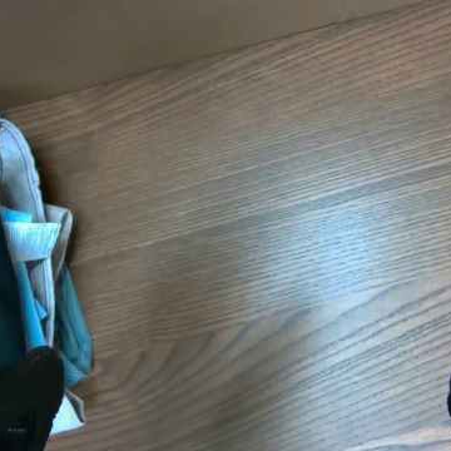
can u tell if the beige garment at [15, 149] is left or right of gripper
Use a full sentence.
Horizontally, the beige garment at [15, 149] is offset from the gripper to the left.
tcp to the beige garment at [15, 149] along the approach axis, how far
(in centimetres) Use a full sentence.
Along where the gripper points, the separation between its tips and the beige garment at [15, 149] is 24 cm.
